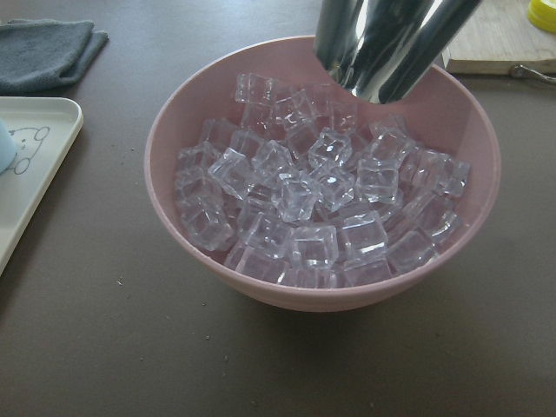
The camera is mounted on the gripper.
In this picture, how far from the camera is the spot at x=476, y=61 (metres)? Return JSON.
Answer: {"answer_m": 0.394}
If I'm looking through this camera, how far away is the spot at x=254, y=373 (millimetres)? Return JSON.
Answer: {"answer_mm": 254}
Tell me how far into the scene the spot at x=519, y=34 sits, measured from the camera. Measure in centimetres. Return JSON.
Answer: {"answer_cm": 41.5}
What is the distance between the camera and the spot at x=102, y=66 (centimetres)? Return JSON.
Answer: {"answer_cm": 45.2}
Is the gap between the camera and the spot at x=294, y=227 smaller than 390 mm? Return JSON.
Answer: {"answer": true}
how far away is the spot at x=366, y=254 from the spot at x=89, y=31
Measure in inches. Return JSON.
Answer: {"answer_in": 17.5}
